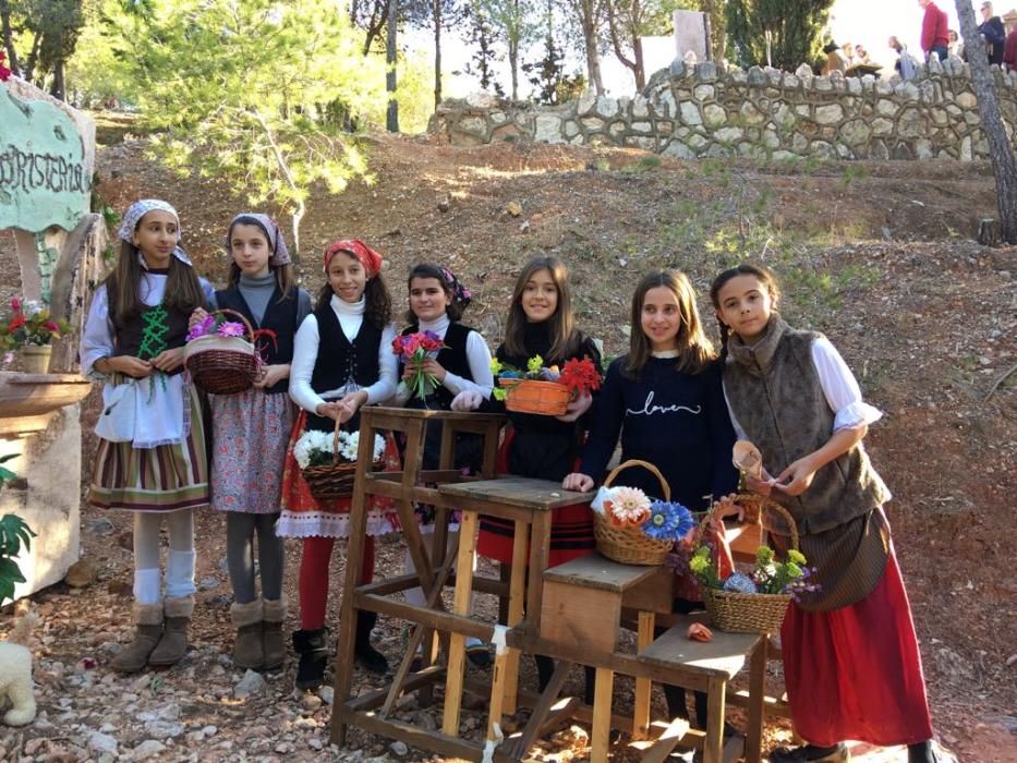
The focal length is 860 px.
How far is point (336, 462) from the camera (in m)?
3.217
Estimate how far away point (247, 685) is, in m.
3.393
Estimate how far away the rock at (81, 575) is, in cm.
435.9
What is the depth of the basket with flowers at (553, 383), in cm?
291.6
